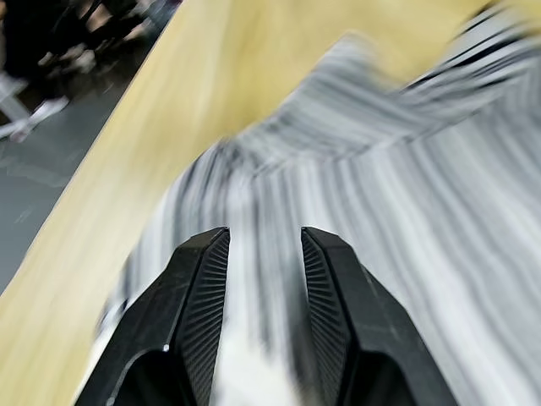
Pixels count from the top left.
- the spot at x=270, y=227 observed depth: 13.5 cm.
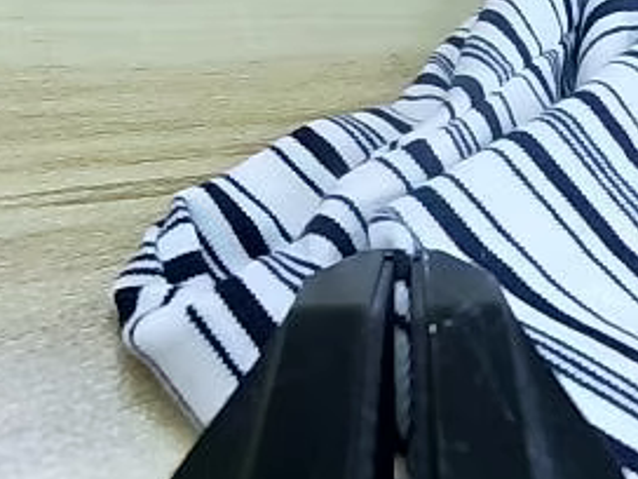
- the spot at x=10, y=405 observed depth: 9.5 cm.
